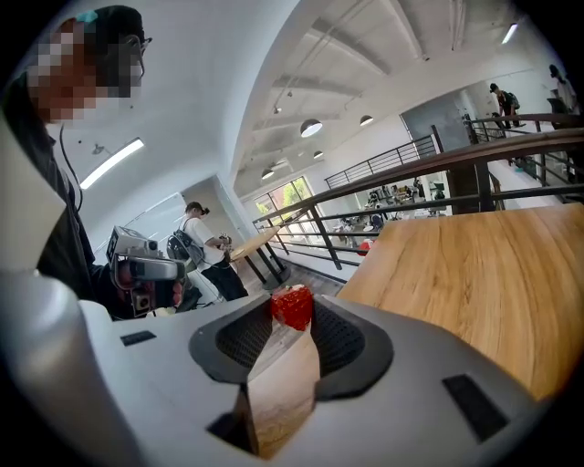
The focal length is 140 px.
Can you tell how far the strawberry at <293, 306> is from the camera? Maybe 3.7 inches.
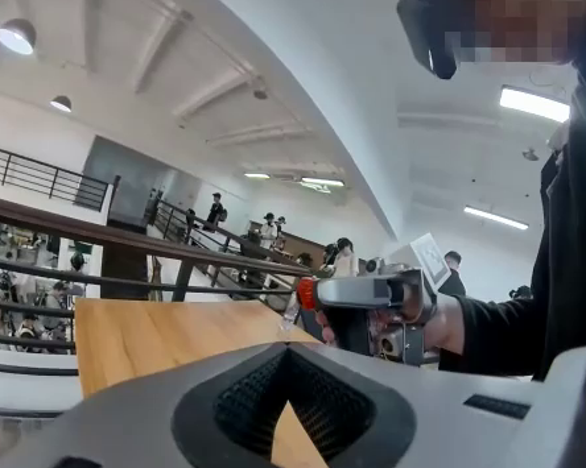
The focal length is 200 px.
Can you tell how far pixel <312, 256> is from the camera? Maybe 208.8 inches.
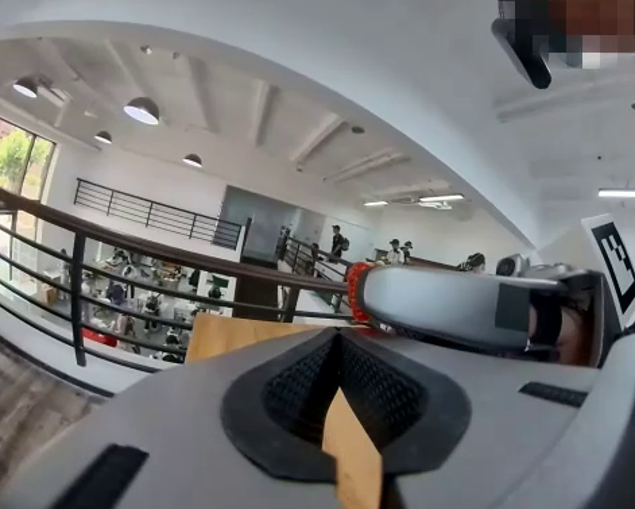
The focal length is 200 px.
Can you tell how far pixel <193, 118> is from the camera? Maybe 155.1 inches.
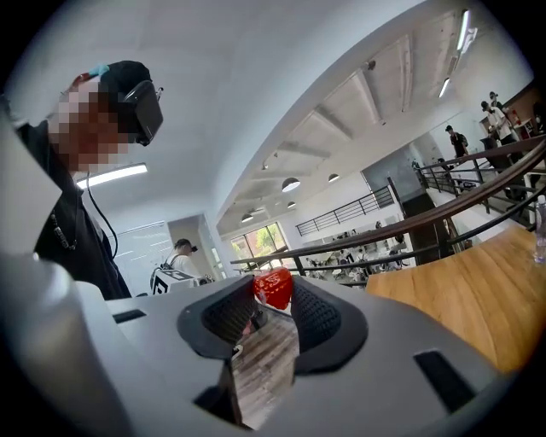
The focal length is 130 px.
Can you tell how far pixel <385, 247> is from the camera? Maybe 190.2 inches.
